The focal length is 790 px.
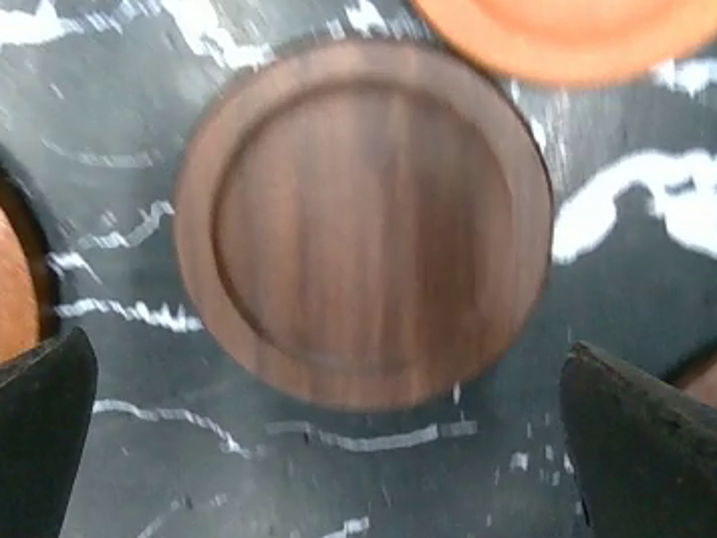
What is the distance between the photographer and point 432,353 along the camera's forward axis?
7.61 inches

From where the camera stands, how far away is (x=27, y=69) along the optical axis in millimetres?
182

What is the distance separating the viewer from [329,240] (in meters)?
0.187

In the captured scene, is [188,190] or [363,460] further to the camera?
[363,460]

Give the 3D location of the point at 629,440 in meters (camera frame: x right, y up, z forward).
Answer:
(0.039, -0.024, 0.115)

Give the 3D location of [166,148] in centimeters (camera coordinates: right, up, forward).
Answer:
(-4.6, 2.9, 18.7)

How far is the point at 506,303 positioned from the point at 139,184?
0.303 feet

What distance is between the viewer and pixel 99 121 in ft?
0.607

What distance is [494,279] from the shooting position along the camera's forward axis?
18.9 cm

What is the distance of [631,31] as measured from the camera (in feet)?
0.574

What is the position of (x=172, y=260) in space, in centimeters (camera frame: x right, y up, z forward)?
(-4.6, 0.2, 19.4)

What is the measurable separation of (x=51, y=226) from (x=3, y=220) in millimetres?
14

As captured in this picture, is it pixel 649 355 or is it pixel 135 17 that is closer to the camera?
pixel 135 17

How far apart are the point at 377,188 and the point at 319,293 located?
29 millimetres

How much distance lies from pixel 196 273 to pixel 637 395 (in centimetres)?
11.0

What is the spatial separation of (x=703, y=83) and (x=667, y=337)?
0.062m

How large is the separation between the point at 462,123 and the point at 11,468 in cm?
11.8

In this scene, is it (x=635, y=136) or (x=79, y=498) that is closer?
(x=635, y=136)

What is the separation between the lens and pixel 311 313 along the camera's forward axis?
191mm

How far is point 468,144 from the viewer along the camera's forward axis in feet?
0.596

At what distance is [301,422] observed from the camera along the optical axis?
0.670 feet
